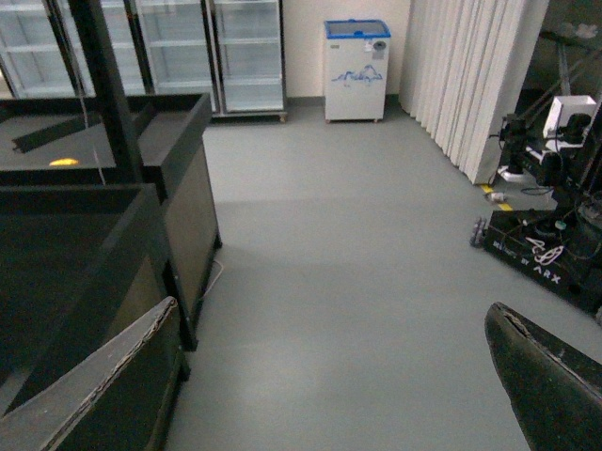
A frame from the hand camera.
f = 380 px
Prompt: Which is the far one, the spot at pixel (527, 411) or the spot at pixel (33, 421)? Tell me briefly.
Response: The spot at pixel (527, 411) sits farther back.

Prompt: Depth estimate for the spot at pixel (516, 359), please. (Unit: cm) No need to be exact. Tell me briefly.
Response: The depth is 9 cm.

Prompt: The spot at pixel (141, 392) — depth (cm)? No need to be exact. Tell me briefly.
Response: Around 8 cm.

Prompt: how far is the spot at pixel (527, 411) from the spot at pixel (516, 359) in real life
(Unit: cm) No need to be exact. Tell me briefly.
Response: Roughly 1 cm in a straight line.

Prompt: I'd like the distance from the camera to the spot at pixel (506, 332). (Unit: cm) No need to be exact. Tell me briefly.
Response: It's about 9 cm away.

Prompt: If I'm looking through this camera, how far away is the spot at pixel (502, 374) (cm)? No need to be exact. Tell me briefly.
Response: Depth: 9 cm.

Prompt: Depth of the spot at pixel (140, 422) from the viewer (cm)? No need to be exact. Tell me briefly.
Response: The depth is 8 cm.

